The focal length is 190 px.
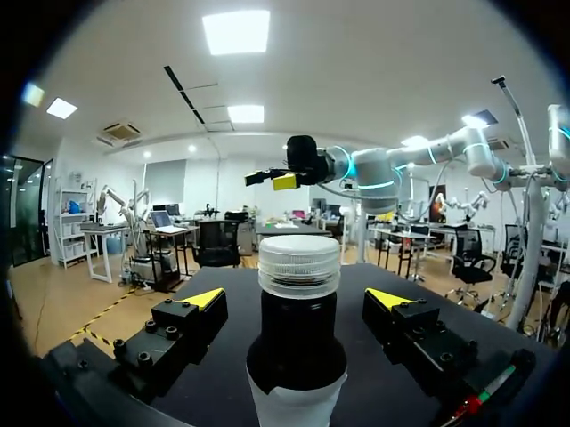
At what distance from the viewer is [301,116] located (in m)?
2.692

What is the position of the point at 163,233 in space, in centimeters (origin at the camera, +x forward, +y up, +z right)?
(178.6, -16.1, -144.7)

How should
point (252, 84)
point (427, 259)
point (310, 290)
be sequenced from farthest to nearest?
point (427, 259), point (252, 84), point (310, 290)

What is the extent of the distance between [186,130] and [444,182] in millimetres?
6979

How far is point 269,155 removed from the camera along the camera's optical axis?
435.8cm

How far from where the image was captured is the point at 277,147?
3.833 meters

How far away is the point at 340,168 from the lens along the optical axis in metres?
0.468

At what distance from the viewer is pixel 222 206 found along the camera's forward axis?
14.242 ft

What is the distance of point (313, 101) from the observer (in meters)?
2.226

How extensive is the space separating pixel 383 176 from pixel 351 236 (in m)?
3.902

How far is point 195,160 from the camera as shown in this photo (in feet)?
13.964

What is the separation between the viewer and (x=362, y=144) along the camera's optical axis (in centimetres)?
341.9

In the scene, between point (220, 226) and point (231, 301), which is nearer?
point (231, 301)

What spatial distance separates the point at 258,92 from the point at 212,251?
82.93 inches

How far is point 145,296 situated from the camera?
1677mm

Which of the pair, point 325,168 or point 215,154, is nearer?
point 325,168

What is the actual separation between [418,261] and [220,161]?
15.326ft

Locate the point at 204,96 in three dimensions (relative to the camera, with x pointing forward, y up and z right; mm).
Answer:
(1965, 1670, -1177)

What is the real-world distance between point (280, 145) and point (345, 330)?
3843 millimetres

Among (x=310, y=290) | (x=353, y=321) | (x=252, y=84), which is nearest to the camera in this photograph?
(x=310, y=290)

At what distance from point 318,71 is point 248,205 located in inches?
131.60

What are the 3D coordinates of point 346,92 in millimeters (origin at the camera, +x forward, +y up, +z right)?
(1913, 1589, 688)

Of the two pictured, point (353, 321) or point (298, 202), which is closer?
point (353, 321)
